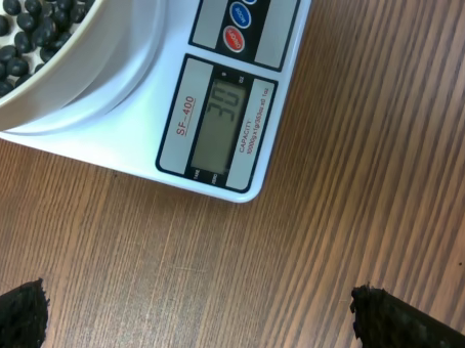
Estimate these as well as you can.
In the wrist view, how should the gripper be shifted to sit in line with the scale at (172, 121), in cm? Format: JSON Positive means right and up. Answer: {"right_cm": -2.0, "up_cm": 2.2}
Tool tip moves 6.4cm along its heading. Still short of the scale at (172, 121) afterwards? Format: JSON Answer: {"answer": true}
